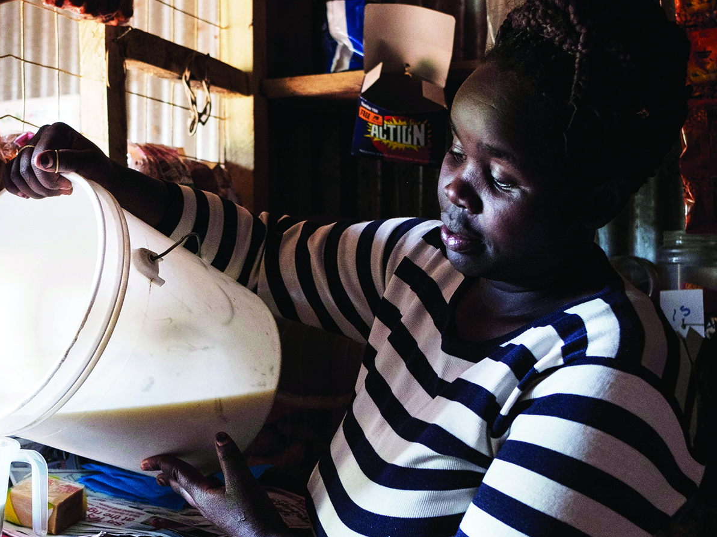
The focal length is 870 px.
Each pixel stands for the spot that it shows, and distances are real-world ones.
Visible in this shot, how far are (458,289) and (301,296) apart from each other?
0.34 metres

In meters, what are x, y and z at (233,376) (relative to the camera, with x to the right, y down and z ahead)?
(-0.17, 0.15, 1.18)

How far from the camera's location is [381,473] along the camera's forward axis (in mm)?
1037

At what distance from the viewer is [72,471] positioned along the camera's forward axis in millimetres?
1578

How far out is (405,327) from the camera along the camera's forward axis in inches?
45.9

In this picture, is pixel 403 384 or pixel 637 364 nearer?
pixel 637 364

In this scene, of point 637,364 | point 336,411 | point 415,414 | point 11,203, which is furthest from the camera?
point 336,411

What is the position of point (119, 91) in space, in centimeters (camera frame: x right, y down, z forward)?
(-47, -35, 167)

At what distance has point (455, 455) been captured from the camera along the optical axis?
977mm

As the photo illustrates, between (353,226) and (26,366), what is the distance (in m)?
0.54

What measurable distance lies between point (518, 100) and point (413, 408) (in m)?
0.38

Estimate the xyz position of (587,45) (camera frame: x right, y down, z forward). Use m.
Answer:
(0.23, -0.23, 0.91)

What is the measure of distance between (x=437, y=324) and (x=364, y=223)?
1.05ft

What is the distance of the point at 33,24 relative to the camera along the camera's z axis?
4.02 metres

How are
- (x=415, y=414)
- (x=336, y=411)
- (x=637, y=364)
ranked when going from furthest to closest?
(x=336, y=411) > (x=415, y=414) > (x=637, y=364)

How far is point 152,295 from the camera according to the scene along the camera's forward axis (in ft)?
3.59

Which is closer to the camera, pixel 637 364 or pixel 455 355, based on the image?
pixel 637 364

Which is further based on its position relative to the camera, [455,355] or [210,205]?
[210,205]

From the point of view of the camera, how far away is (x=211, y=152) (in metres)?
2.45

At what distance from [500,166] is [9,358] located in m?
0.73

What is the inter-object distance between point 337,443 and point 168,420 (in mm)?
226

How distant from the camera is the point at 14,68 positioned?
13.5 ft

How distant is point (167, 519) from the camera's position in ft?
4.52
